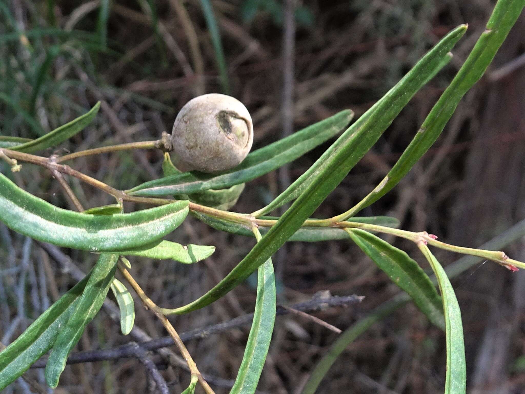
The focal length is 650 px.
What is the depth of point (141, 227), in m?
0.162
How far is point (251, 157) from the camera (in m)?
0.197
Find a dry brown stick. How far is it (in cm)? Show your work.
Location: (313, 319)
Edge pixels: (282, 305), (342, 331)
Apparent span = √((342 - 282)² + (331 - 305)²) = 65 px
Real span ≈ 2.0 cm
Depth = focal length × real span / apparent span = 650 × 2.0 / 65 = 20.0 cm
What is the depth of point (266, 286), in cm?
17.4
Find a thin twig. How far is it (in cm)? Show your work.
Location: (210, 331)
Edge pixels: (34, 367), (362, 297)
Apparent span = √((362 - 34)² + (367 - 297)²) = 335 px
Real span ≈ 10.5 cm
Depth = focal length × real span / apparent span = 650 × 10.5 / 335 = 20.4 cm
